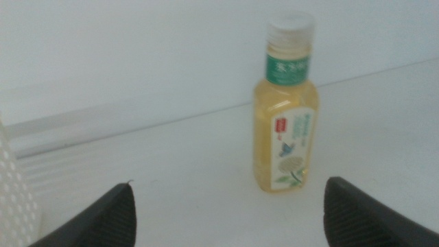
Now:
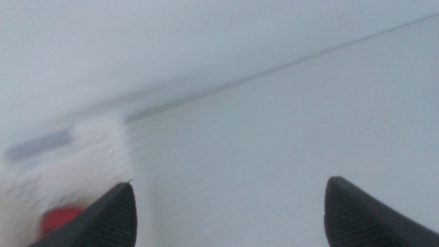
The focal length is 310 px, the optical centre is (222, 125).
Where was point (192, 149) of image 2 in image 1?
[99, 186]
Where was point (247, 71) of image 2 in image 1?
[178, 113]
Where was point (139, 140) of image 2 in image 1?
[44, 176]
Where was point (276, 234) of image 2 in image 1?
out of view
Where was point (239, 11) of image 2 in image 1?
[158, 41]
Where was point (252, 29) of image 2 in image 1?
[175, 64]
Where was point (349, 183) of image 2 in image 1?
on the gripper
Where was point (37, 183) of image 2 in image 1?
out of view
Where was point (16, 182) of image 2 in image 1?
out of view
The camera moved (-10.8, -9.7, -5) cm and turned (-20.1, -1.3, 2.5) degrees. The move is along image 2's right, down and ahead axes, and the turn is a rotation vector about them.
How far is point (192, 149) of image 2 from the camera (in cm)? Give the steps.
In image 1: (99, 186)
Lens distortion: small
With the camera's turn undone = (99, 186) rotated by (20.1, 1.3, -2.5) degrees = (109, 81)
Disparity in x = 109 - 192 = -83 px
Pixels from centre = 109 - 222 = -113 px
Depth = (focal length × move right - pixels from centre × move ahead) / disparity = (310 × (-10.8) - (-113) × (-5)) / (-83) = (-3348 - 565) / (-83) = -3913 / (-83) = 47.1 cm
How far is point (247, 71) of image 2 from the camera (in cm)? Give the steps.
In image 1: (178, 113)
Lens distortion: small
With the camera's turn undone = (178, 113) rotated by (20.1, 1.3, -2.5) degrees = (179, 0)
Disparity in y = 0 - 71 = -71 px
Pixels from centre = 0 - 125 = -125 px
Depth = (focal length × move down - pixels from centre × move ahead) / disparity = (310 × (-9.7) - (-125) × (-5)) / (-71) = (-3007 - 625) / (-71) = -3632 / (-71) = 51.2 cm
